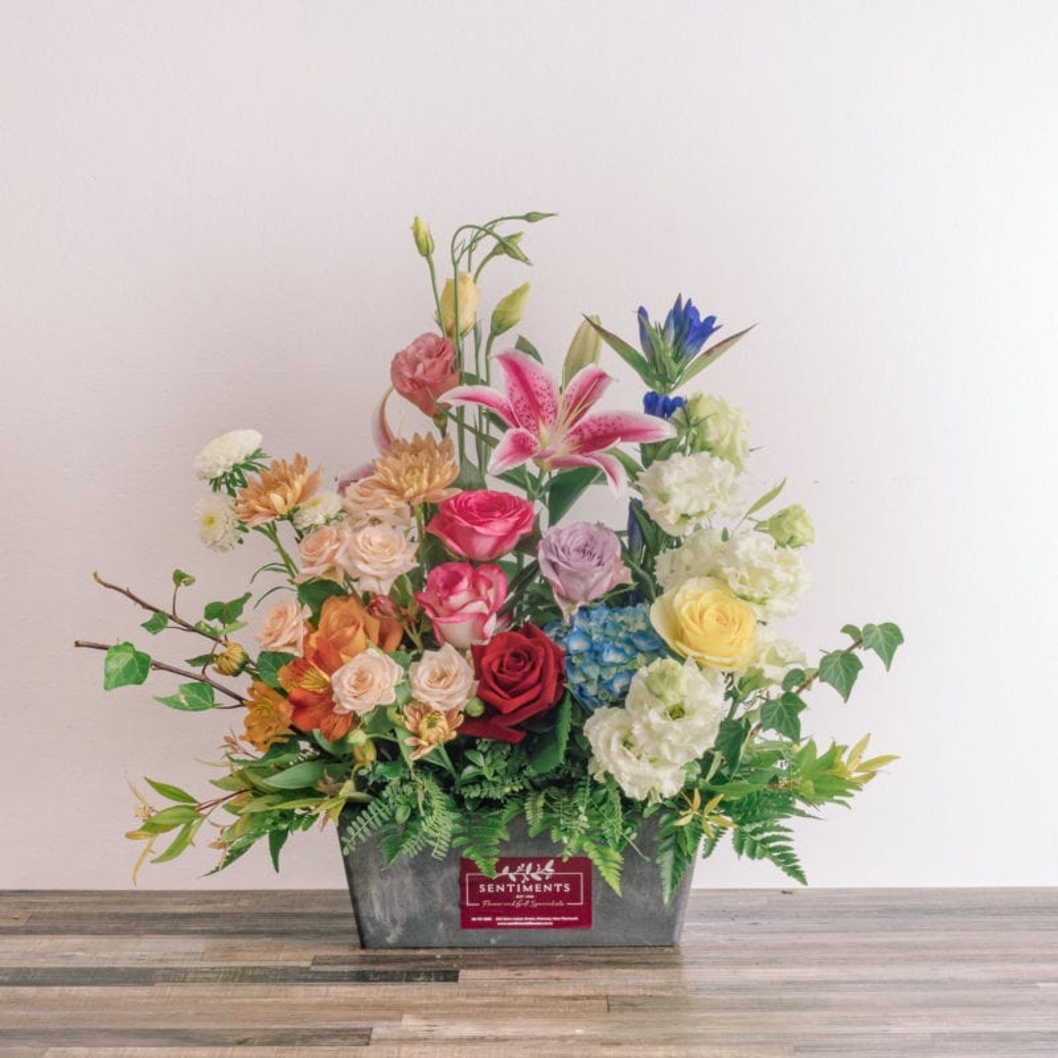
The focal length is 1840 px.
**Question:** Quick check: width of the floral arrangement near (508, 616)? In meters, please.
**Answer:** 0.55 m.

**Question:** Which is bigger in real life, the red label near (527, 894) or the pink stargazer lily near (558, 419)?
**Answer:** The pink stargazer lily.

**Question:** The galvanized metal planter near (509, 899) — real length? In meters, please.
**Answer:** 0.24 m.

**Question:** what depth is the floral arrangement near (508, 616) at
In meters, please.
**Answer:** 1.28 m.

